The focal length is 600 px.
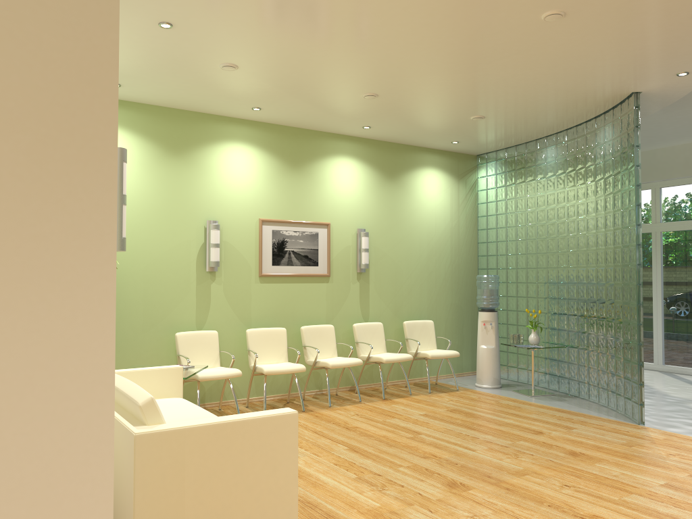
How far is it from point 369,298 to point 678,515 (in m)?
4.80

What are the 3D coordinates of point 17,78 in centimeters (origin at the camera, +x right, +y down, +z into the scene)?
(-120, -66, 219)

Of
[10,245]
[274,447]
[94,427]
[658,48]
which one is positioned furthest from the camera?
[658,48]

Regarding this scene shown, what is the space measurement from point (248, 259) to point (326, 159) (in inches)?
66.4

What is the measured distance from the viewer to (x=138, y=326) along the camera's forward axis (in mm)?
6388

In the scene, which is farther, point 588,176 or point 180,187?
point 588,176

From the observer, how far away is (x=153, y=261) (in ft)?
21.3

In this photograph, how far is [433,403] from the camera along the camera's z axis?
22.9ft

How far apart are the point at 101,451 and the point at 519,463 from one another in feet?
11.3

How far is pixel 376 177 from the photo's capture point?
8156 mm

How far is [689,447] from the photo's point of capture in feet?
17.0

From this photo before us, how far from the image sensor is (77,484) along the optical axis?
2.26 m

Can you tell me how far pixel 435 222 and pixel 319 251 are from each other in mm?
2018

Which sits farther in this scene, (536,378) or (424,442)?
(536,378)

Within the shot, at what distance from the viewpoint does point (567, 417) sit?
247 inches

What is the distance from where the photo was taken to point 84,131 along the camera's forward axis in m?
2.31

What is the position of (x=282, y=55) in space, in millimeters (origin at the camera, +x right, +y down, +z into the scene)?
(-542, -1729, 5085)

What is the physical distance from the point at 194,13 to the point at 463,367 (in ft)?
21.1

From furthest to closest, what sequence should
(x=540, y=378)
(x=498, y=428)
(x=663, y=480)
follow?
(x=540, y=378) → (x=498, y=428) → (x=663, y=480)

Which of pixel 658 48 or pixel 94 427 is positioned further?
pixel 658 48

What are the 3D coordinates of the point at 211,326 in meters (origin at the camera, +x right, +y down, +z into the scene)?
(-1.54, 0.76, 6.83)

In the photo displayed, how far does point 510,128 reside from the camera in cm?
753

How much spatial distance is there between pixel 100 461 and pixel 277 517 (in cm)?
120
